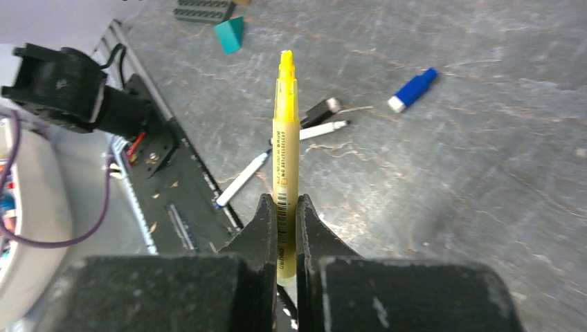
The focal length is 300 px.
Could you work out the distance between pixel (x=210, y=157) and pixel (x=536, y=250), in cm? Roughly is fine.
It comes to 31 centimetres.
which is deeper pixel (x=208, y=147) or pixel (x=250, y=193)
Pixel (x=208, y=147).
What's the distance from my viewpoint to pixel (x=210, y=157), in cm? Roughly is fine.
It's about 36 centimetres away.
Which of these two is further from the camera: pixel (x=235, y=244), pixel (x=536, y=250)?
Probably pixel (x=536, y=250).
